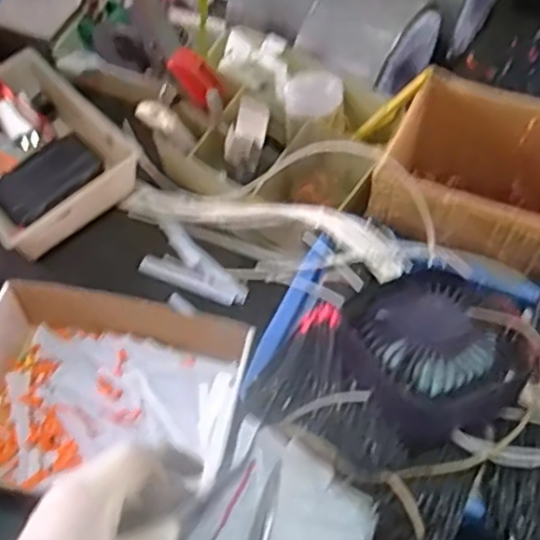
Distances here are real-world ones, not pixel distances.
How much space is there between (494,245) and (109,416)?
374 mm

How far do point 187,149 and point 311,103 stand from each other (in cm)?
14.7

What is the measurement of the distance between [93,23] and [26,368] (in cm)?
47.7

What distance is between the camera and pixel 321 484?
453mm

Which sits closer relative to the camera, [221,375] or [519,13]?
[221,375]

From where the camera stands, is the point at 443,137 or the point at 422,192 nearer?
the point at 422,192

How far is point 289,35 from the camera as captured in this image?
2.393 ft

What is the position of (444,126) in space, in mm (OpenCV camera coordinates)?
(177, -147, 696)

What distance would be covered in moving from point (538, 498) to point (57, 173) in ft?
1.904

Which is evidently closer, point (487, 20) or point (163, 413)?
point (163, 413)

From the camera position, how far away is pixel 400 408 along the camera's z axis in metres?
0.486

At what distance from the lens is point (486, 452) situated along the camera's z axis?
47.5cm

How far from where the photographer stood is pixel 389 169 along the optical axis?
60.0cm

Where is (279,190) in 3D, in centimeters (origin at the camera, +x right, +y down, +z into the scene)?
(0.9, -8.2, 69.2)

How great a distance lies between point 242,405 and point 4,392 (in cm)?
25.1

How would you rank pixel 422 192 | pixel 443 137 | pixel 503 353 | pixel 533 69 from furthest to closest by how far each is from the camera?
pixel 533 69 → pixel 443 137 → pixel 422 192 → pixel 503 353

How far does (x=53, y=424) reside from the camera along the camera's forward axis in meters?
0.599

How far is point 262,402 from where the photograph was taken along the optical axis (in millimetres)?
534

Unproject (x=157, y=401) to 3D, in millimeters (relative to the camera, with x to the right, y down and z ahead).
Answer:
(-105, 122, 614)

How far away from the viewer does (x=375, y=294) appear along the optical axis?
53.2cm

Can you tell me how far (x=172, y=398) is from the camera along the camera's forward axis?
2.033 ft

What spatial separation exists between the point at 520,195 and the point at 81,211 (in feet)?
1.516

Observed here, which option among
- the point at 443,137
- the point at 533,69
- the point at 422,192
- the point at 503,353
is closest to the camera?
the point at 503,353
